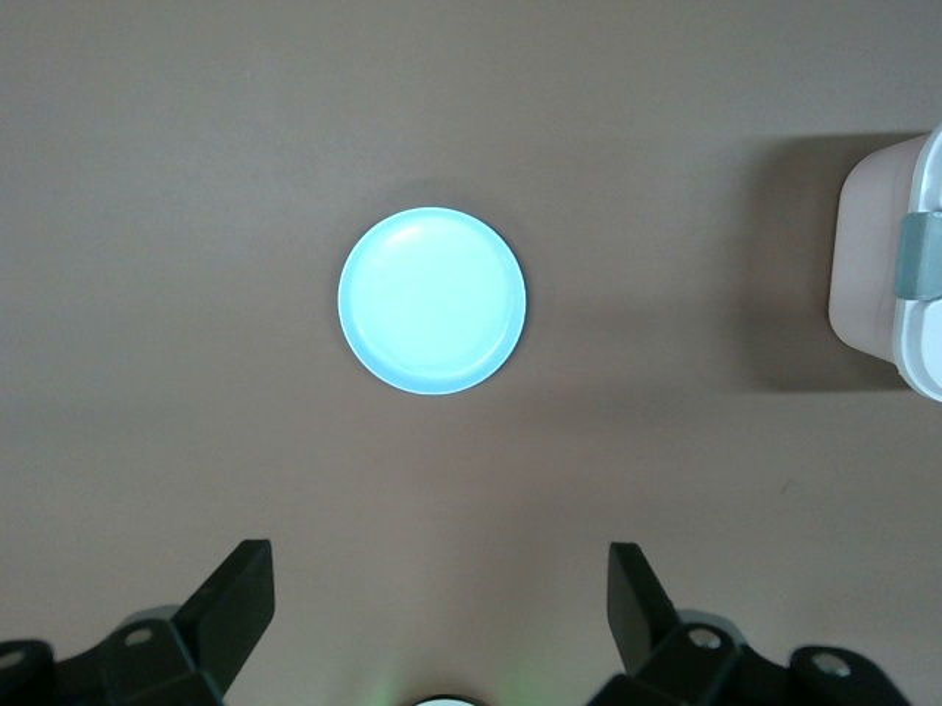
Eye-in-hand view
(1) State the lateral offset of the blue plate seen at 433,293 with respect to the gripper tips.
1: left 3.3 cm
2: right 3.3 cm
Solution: 1
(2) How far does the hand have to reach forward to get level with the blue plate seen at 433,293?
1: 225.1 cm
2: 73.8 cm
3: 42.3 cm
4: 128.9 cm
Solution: 3
